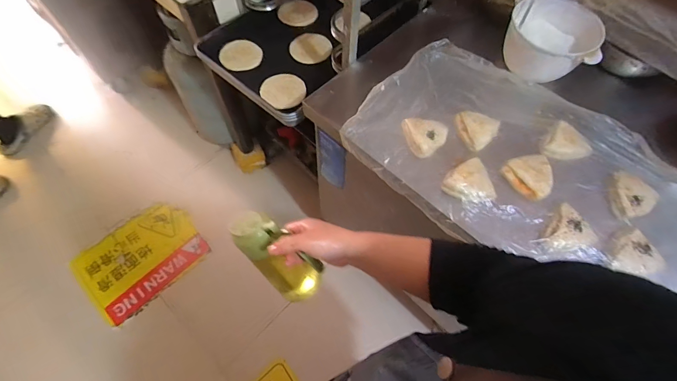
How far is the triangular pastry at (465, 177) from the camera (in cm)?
66.0
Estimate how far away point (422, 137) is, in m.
0.696
